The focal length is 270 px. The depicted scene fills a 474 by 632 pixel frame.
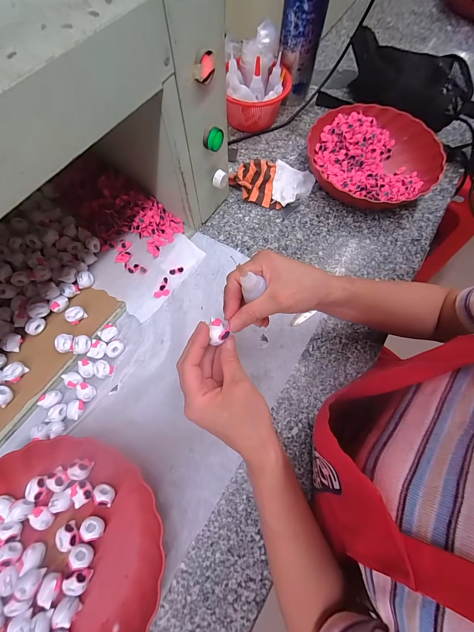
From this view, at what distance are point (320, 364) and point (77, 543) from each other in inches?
14.65

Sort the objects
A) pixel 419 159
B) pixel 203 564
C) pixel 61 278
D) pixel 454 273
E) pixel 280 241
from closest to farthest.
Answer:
1. pixel 203 564
2. pixel 61 278
3. pixel 280 241
4. pixel 419 159
5. pixel 454 273

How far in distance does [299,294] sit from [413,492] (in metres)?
0.167

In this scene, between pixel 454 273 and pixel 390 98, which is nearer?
pixel 390 98

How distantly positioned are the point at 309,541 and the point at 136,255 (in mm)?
434

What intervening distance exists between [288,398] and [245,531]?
168mm

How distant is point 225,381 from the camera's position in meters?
0.247

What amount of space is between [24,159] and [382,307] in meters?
0.366

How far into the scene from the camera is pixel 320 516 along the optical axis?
296 mm

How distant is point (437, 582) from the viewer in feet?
0.451

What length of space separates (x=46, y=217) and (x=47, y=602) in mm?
512

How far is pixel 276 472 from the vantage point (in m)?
0.234

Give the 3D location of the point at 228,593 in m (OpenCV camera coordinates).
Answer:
(-0.010, 0.318, 0.307)

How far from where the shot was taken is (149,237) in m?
0.452

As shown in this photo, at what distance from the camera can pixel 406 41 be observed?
72.7 centimetres

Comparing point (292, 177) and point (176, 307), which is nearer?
point (176, 307)

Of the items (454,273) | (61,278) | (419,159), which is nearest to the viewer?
(61,278)

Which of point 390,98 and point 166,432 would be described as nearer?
point 166,432

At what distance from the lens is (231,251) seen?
470 mm

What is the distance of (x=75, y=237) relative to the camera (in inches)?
17.24

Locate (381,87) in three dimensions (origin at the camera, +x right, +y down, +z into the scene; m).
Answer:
(0.306, -0.484, 0.567)

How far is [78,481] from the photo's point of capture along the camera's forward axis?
331mm

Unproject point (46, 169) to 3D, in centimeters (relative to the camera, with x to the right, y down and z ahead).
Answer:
(-15.2, -11.8, 21.4)
